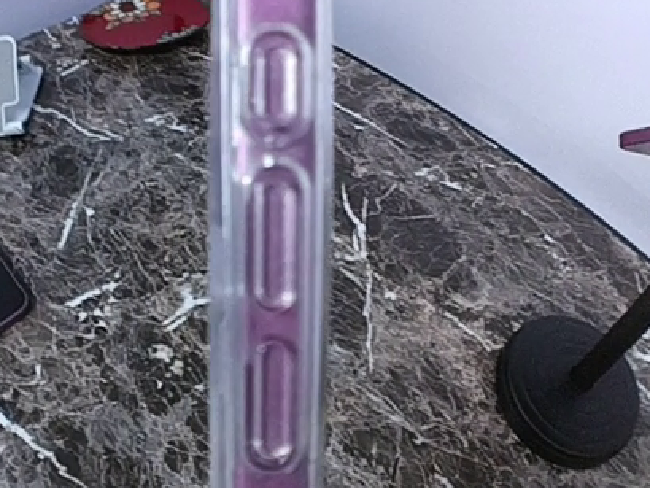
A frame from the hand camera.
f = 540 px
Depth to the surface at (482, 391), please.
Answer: Approx. 13.3 inches
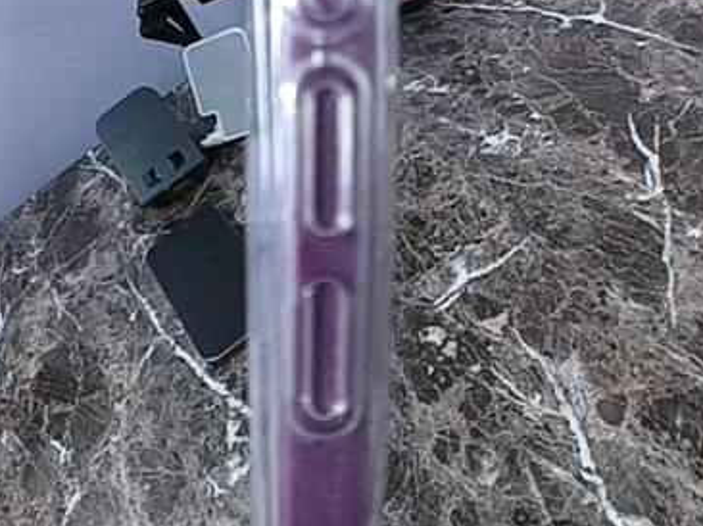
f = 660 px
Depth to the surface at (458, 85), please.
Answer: Approx. 20.1 inches
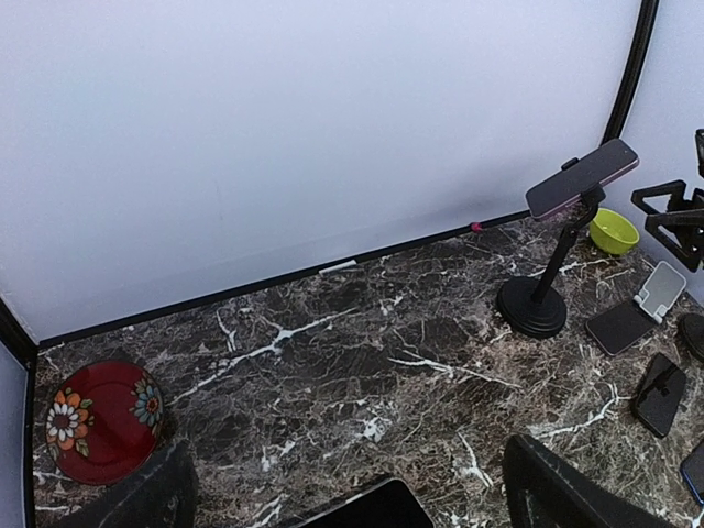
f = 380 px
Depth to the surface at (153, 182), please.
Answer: Approx. 15.4 inches
